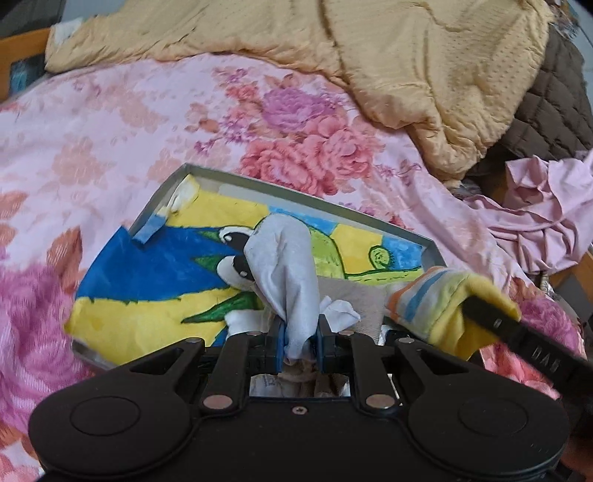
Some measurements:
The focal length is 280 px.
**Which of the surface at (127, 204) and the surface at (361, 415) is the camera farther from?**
the surface at (127, 204)

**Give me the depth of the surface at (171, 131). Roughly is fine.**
approx. 342mm

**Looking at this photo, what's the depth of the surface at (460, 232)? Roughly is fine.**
approx. 387mm

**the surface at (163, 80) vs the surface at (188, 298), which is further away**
the surface at (163, 80)

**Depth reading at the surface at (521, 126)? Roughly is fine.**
approx. 443mm

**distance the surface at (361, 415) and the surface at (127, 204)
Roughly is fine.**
approx. 284mm

